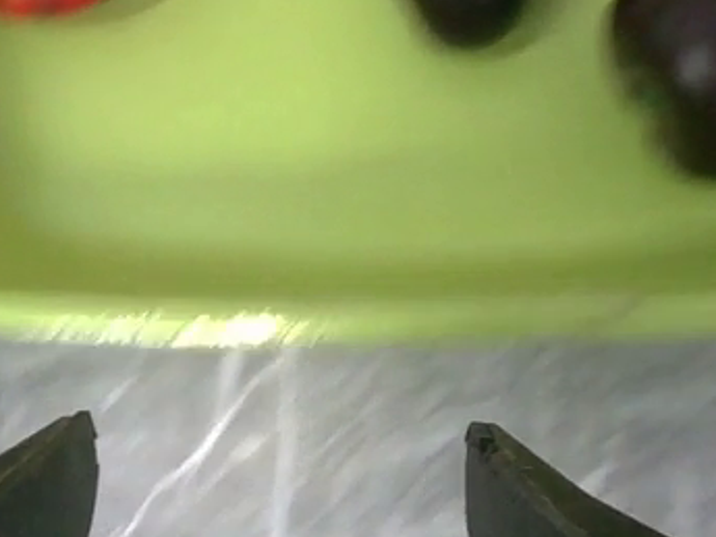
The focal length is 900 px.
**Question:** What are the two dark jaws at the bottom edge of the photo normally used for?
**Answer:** Gripping objects

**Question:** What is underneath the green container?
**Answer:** A grey surface with white streaks

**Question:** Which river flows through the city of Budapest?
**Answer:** The Danube

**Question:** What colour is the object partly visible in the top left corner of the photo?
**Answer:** Red

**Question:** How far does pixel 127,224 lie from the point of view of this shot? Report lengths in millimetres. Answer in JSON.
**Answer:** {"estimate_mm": 294}

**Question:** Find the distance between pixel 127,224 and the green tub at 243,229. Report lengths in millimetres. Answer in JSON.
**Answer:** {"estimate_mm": 40}

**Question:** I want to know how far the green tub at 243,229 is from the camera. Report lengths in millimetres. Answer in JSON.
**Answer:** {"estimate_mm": 288}

